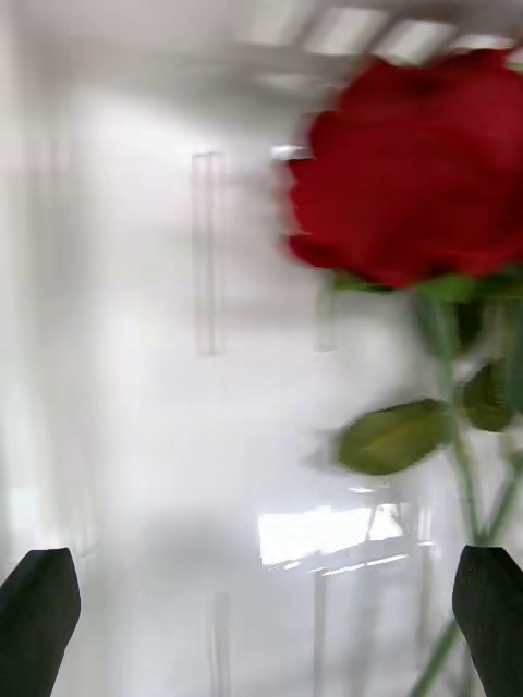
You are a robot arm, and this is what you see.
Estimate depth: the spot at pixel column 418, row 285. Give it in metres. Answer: 0.136
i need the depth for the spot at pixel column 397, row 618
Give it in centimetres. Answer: 21.1
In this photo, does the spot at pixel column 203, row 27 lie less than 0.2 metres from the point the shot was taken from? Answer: Yes
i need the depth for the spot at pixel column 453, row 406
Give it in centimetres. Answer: 18.8
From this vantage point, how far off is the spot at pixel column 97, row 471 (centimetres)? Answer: 15.9
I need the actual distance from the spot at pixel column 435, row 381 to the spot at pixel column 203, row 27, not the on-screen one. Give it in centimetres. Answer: 16.3
